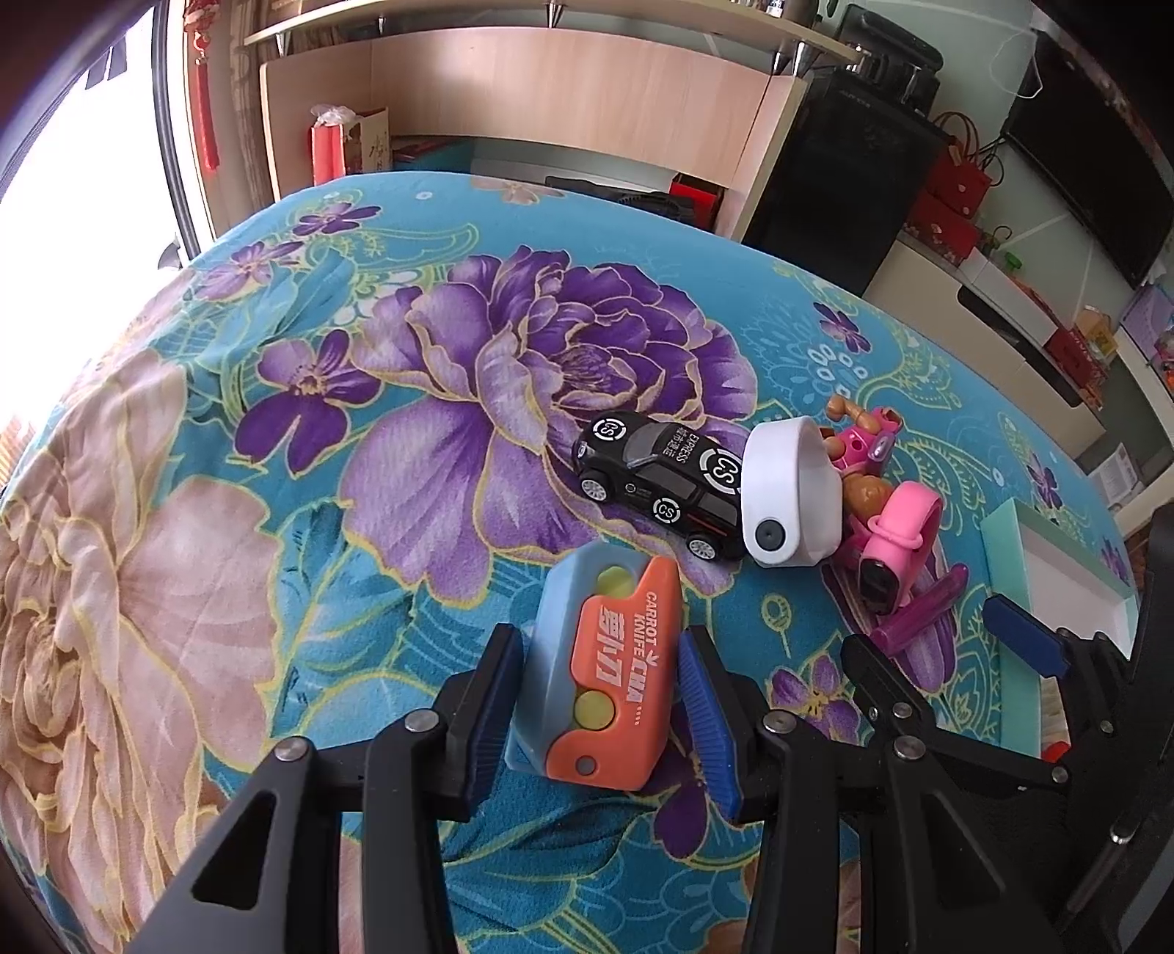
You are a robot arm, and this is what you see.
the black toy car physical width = 0.033 meters
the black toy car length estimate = 0.062 meters
